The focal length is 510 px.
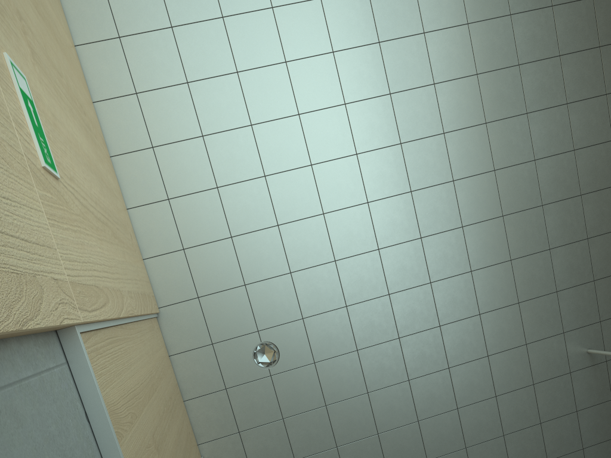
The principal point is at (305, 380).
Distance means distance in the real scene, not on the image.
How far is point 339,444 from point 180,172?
214cm

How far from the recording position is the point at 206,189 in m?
3.29

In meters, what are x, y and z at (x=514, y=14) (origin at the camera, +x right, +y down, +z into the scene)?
(1.43, -2.52, 3.48)

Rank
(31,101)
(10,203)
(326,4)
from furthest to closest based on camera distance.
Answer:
(326,4), (31,101), (10,203)

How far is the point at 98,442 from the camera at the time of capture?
55.8 inches

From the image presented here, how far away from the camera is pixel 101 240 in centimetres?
200

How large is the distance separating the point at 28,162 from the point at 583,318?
387 cm

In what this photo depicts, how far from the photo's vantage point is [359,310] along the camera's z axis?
11.8 ft

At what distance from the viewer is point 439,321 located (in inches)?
146

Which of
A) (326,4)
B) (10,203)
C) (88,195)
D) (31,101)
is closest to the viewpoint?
(10,203)

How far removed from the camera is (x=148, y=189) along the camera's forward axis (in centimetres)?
323

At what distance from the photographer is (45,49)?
2.01m

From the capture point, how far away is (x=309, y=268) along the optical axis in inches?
137

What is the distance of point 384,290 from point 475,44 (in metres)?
1.77

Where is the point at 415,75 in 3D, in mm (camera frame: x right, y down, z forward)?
(743, -2061, 3421)

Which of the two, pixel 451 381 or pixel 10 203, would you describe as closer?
pixel 10 203

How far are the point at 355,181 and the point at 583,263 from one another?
6.12 ft

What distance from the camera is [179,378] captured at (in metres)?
3.44

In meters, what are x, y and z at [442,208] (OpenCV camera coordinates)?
(0.97, -1.22, 3.59)

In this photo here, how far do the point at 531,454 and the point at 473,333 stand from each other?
43.5 inches

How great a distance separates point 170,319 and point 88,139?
1206mm

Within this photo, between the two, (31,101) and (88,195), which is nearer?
(31,101)

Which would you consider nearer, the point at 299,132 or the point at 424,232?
the point at 299,132
